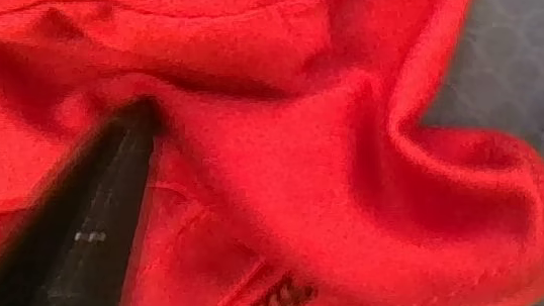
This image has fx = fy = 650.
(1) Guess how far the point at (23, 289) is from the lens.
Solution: About 7.7cm
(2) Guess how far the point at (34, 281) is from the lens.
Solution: About 7.8cm
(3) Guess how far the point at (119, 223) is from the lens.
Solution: About 9.2cm
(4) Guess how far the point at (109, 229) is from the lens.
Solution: About 8.8cm
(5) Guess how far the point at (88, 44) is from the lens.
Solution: About 10.8cm
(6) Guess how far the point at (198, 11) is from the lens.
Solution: About 10.3cm
